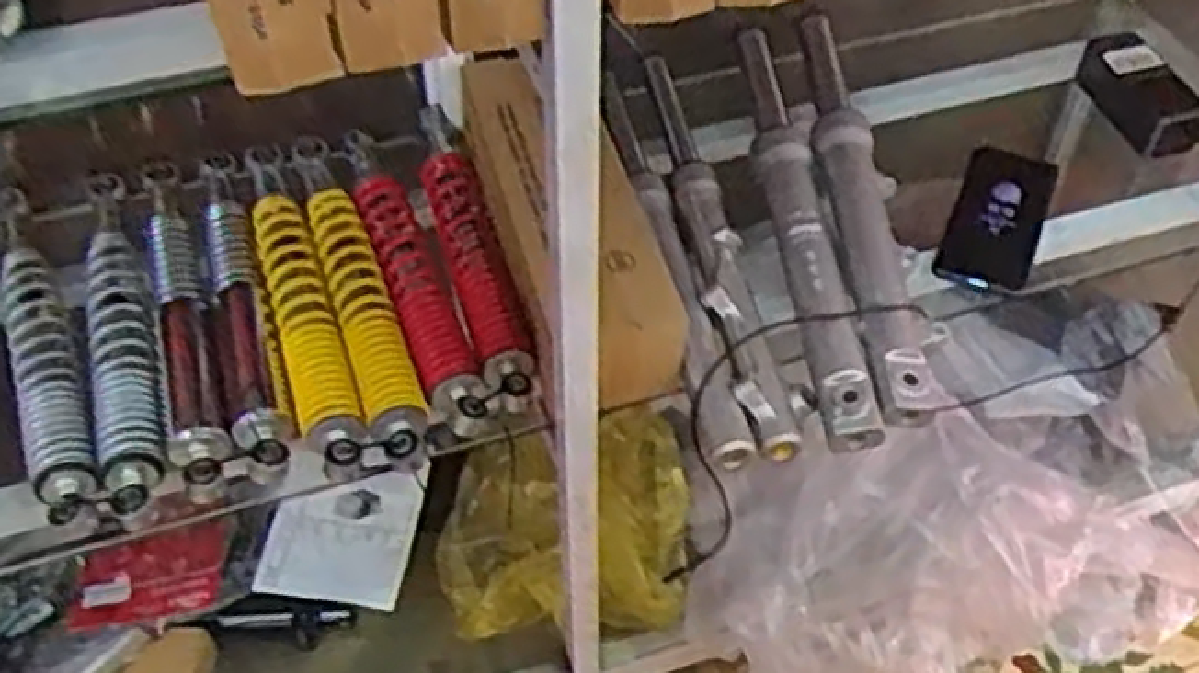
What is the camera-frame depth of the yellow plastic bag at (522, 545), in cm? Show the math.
Edge pixels: (438, 540), (684, 538)
Real size parallel to the image plane ≈ 24.3 cm
Size in the image = √((684 − 438)² + (540 − 538)²) = 246 px
Focal length ≈ 1190 px
Distance from the camera = focal length × real size ÷ size in the image = 1190 × 24.3 ÷ 246 = 117.5 cm
